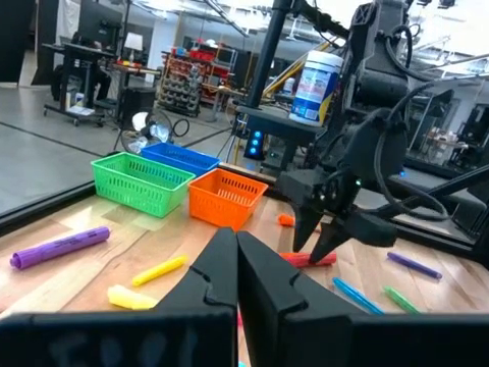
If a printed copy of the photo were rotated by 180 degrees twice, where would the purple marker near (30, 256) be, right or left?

left

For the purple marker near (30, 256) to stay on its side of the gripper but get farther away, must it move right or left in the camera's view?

left

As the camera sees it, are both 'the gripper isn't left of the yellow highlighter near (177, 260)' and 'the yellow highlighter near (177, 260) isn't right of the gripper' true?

yes

